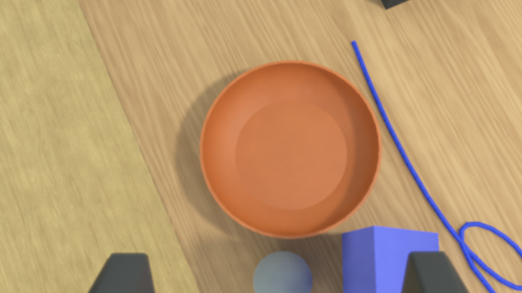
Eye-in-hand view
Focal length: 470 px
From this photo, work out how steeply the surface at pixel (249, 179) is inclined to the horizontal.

approx. 0 degrees

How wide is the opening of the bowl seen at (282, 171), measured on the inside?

approx. 13.1 centimeters

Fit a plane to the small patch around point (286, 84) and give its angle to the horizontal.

approx. 39 degrees

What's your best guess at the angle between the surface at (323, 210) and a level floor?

approx. 34 degrees

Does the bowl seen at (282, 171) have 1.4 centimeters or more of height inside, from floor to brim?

yes

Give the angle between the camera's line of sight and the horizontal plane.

approx. 78 degrees

